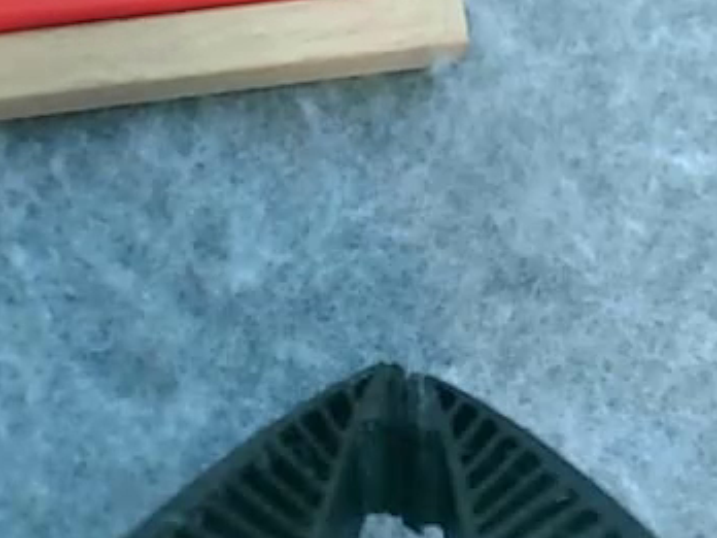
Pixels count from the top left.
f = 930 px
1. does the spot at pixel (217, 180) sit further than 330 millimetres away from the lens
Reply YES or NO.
NO
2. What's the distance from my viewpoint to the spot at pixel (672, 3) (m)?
The spot at pixel (672, 3) sits about 0.137 metres away.
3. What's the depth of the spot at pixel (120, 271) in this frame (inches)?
Approximately 5.3 inches.
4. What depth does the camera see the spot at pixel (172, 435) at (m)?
0.132 metres.
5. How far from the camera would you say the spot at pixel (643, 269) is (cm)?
Depth: 13.4 centimetres.
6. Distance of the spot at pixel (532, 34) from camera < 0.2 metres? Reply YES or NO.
YES
